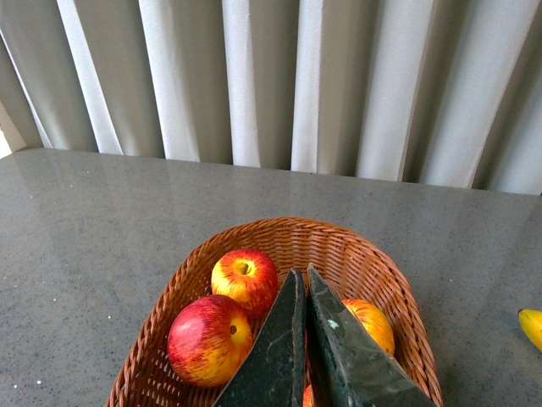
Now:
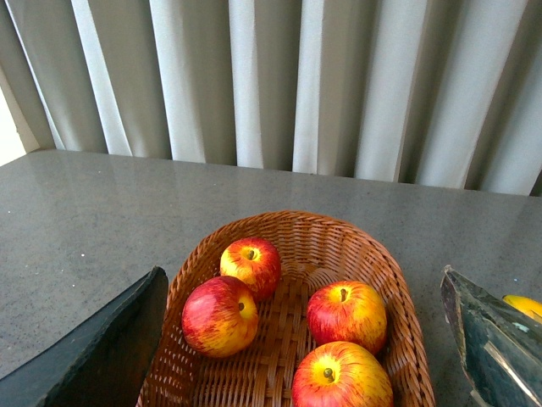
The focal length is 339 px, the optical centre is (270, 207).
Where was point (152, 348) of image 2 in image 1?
on the gripper
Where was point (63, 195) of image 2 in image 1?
[48, 198]
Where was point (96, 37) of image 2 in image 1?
[81, 29]
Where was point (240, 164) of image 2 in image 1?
[235, 163]
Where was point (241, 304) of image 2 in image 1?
[233, 327]
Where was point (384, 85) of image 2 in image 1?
[388, 79]
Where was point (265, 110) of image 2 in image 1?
[261, 107]
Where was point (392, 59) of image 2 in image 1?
[397, 52]
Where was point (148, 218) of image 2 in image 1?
[138, 223]
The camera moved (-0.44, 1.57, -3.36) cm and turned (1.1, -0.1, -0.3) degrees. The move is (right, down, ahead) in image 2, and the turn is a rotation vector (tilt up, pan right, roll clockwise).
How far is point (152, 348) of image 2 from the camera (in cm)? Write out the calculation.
Same point in image 1: it moves with the camera, so can't triangulate
Estimated depth ~ 9.0 cm
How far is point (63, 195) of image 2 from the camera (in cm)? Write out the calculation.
Same point in image 1: (48, 198)
Lens distortion: small
Without the rotation = (48, 198) rotated by (-1.1, 0.1, 0.3) degrees = (49, 203)
Disparity in x = 49 - 63 = -14 px
Pixels from centre = 49 - 270 = -221 px
Depth = (focal length * move right - pixels from centre * move ahead) / disparity = (339 * (-0.44) - (-221) * (-3.36)) / (-14) = (-149.16 - 742.56) / (-14) = -891.72 / (-14) = 63.7 cm
